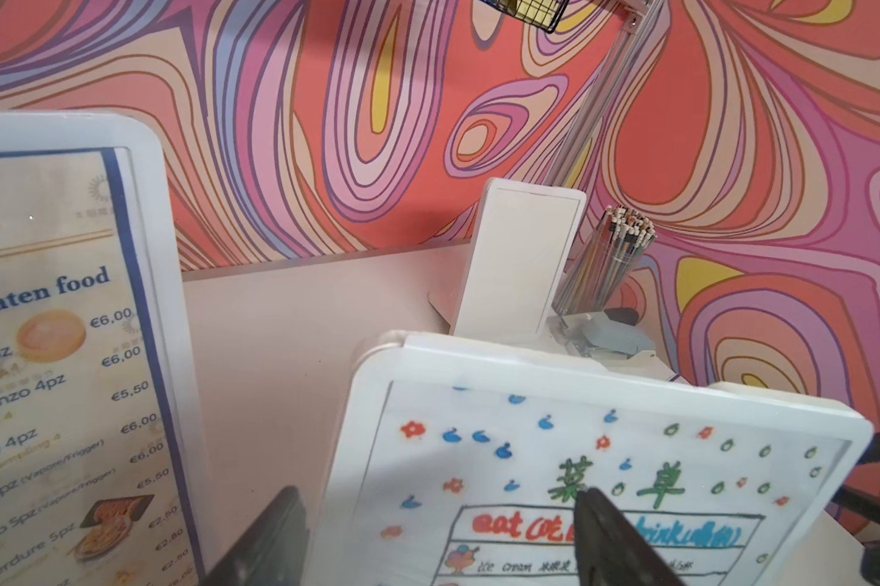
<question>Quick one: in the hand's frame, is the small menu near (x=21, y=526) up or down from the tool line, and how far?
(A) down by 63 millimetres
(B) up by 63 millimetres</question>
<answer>A</answer>
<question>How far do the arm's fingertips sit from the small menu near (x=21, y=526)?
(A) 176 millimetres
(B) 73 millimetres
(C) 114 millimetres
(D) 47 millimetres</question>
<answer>A</answer>
